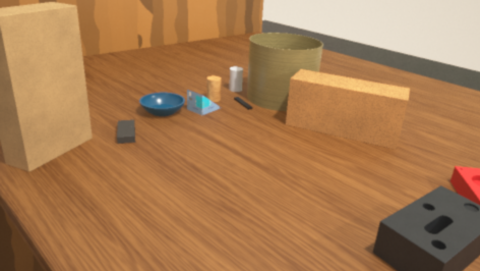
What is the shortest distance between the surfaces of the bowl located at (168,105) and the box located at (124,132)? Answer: around 4 centimeters
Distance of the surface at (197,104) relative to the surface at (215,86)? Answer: around 8 centimeters
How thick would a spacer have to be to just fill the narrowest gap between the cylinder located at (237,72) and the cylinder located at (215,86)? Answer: around 6 centimeters
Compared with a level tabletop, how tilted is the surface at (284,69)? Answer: around 89 degrees
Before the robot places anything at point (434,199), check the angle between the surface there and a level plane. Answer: around 1 degree
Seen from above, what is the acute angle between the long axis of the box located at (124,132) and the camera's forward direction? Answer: around 16 degrees
